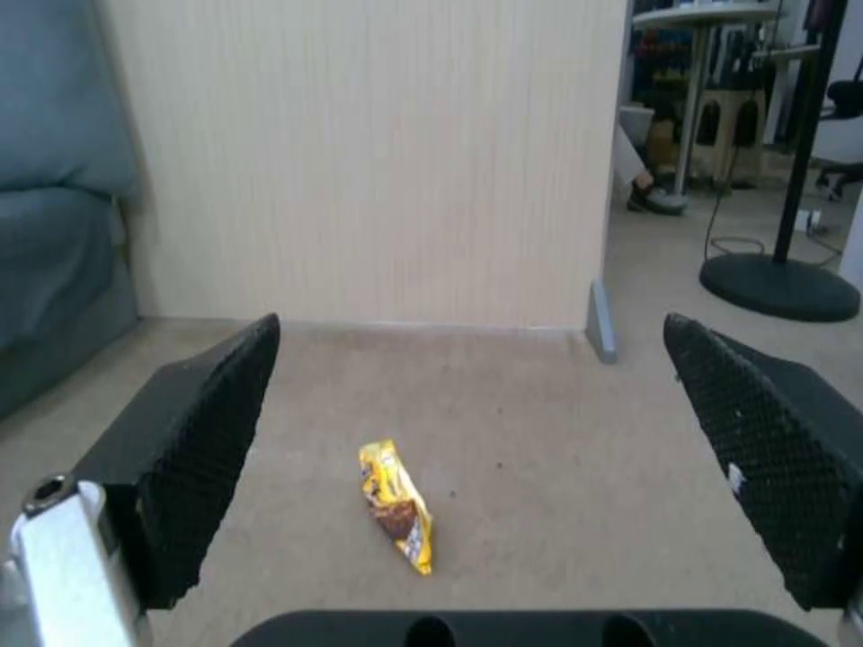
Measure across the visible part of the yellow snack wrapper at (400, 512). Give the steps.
Actual size ≈ 19.4 cm
Edges: (365, 445), (431, 571)
Size in pixels = √((431 - 365)² + (571 - 445)²) = 142 px
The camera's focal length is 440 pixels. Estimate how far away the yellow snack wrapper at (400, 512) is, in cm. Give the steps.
Depth = focal length × actual size / size in pixels = 440 × 19.4 / 142 = 60.1 cm
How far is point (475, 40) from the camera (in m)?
0.948
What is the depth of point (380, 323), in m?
1.202
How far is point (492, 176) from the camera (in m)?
1.049
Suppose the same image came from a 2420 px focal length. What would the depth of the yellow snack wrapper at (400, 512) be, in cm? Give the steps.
Depth = focal length × actual size / size in pixels = 2420 × 19.4 / 142 = 330.6 cm
